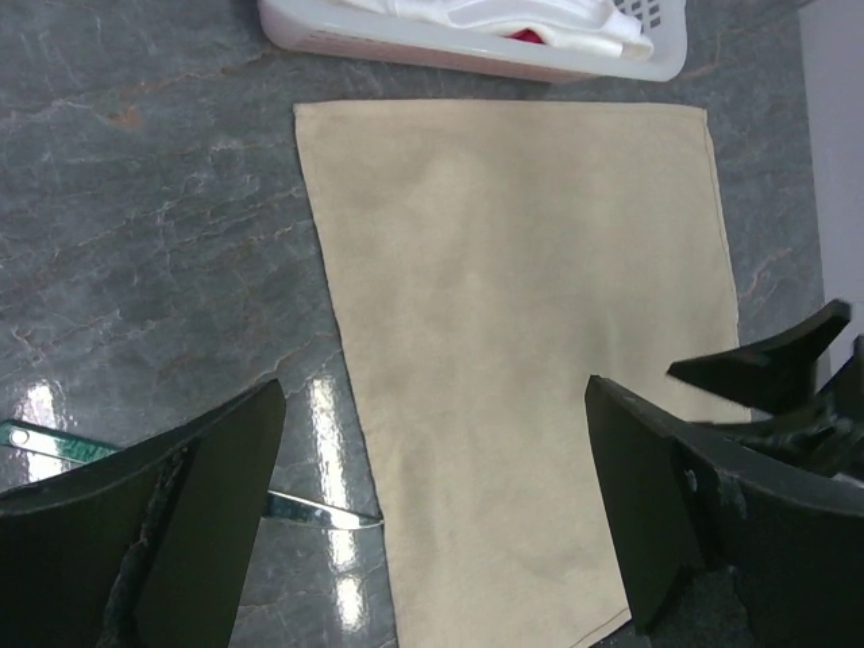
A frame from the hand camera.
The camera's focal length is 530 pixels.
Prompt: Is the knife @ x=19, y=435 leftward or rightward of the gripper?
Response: left

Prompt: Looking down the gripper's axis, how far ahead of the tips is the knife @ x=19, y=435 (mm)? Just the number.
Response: 51

